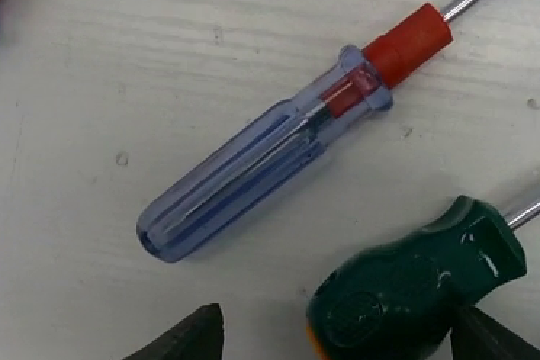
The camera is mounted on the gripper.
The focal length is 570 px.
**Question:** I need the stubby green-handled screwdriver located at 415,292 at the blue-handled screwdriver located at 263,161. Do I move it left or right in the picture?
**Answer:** left

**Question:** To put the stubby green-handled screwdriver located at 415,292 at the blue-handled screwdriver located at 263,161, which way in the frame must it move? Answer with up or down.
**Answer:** up

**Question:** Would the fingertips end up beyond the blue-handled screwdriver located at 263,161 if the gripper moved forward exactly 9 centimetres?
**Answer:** yes

